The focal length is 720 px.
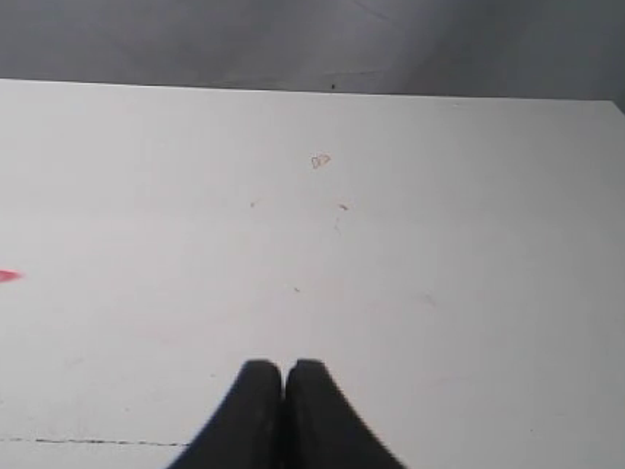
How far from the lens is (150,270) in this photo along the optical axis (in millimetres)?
422

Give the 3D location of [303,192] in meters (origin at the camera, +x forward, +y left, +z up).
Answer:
(0.506, 0.006, 0.029)

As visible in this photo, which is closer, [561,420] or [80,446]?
[80,446]

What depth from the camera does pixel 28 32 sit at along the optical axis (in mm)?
861

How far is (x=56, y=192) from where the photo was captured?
48.3 cm

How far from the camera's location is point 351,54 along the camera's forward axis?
0.88m

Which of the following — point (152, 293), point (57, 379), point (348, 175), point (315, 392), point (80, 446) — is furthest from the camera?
point (348, 175)

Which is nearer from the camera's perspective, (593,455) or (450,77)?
(593,455)

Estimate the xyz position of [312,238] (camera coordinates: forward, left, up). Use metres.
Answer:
(0.461, 0.000, -0.002)

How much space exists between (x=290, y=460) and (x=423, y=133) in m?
0.52

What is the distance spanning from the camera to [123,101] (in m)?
0.61

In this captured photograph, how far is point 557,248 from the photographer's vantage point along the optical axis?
18.59 inches

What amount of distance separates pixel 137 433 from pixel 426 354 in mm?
154

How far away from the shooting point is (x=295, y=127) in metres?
0.59

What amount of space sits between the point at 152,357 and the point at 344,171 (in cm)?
23.0

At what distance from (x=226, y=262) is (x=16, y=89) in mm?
305

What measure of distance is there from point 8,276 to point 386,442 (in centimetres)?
23.5

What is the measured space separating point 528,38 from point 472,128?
32.1cm

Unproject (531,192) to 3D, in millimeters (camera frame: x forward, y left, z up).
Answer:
(529, -157, 30)

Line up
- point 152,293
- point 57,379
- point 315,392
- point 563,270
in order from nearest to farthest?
point 315,392 < point 57,379 < point 152,293 < point 563,270

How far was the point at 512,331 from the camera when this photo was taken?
1.321 feet

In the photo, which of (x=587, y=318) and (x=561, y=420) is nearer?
(x=561, y=420)

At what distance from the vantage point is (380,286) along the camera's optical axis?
426 millimetres
